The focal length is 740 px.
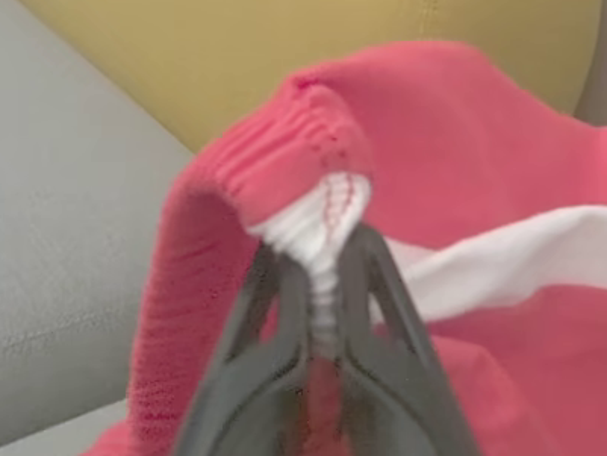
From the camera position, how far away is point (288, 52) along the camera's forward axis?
73.8 centimetres

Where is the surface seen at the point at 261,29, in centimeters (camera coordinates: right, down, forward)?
(-4.4, -20.8, 76.6)

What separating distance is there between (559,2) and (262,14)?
0.971 ft

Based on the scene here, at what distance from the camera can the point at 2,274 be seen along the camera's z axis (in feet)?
1.998

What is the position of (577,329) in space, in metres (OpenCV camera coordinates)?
(0.050, 0.019, 0.135)

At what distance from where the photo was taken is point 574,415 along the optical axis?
0.140 metres

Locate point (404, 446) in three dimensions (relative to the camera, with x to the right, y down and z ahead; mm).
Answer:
(10, 21, 73)

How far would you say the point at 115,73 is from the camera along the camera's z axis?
105.6 centimetres

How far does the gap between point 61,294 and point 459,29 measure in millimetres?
404

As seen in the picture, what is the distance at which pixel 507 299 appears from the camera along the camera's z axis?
0.124 meters

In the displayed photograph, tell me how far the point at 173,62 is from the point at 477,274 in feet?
2.796

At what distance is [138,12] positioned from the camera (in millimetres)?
970

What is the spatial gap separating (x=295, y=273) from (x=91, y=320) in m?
0.559

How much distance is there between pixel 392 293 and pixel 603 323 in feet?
0.223

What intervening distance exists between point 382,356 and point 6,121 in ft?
2.632

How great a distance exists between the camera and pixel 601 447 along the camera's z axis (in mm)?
143

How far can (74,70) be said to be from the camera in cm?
97.7

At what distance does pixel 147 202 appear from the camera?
73.1cm
